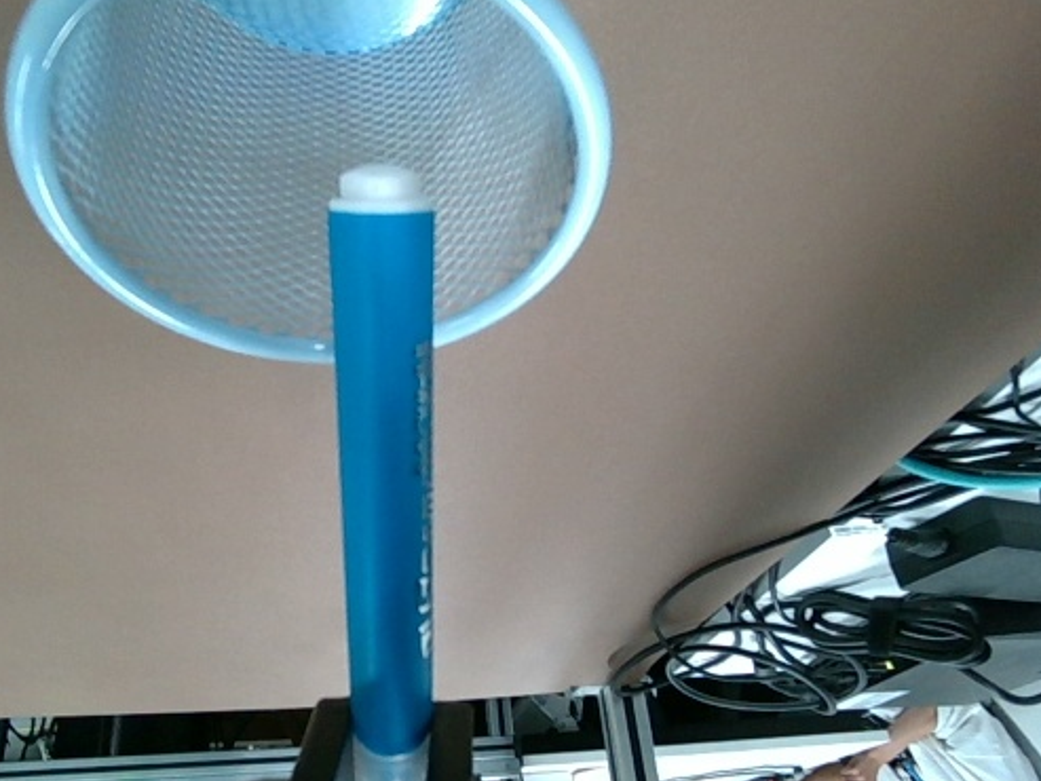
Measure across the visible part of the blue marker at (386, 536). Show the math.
True size ≈ 1.3 cm
Opposite edges: (345, 536), (429, 536)
Apparent size = 429 − 345 = 84 px
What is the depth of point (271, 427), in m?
0.360
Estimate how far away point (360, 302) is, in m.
0.107
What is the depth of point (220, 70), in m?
0.177
